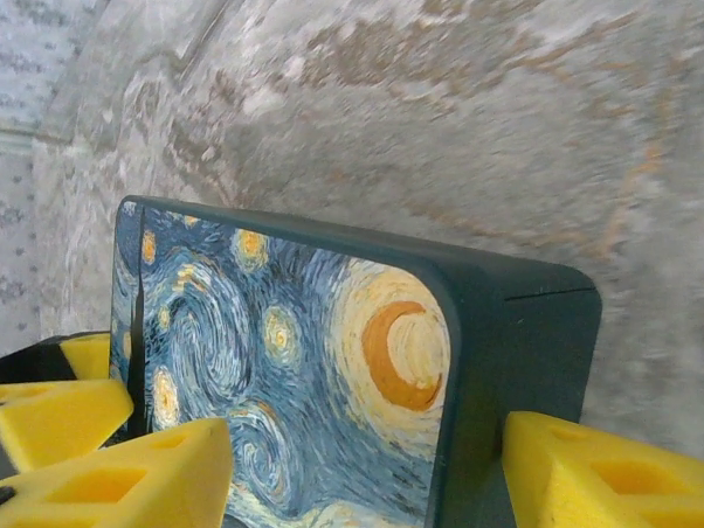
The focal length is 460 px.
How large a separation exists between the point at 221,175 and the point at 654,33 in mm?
227

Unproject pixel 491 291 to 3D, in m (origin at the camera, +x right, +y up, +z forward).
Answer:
(0.027, -0.005, 0.087)

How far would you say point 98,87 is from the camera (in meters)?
0.454

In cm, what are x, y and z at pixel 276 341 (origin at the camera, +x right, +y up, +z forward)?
(-2.0, -2.1, 12.3)

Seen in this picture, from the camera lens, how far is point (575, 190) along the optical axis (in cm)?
13.2

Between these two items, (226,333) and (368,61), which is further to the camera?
(368,61)

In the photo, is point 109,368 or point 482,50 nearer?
point 482,50

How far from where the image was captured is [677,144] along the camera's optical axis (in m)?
0.113

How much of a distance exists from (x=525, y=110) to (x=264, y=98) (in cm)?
15.1

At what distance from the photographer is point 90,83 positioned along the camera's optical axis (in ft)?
1.552

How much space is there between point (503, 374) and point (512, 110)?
0.302 ft

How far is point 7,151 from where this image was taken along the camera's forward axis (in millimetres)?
708

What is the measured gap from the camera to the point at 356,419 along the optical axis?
0.330 ft

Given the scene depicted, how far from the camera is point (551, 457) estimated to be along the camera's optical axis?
0.233 feet

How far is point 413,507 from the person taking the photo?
0.291 feet

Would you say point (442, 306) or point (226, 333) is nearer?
point (442, 306)

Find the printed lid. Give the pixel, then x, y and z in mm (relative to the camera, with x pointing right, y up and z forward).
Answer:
(290,358), at (-16, -24, 118)

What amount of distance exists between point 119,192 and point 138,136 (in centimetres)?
6.1
